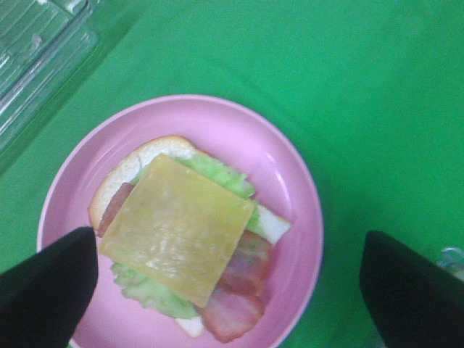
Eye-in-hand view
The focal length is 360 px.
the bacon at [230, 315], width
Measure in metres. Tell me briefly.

0.037 m wide.

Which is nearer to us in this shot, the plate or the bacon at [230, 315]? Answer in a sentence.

The bacon is nearer the lens.

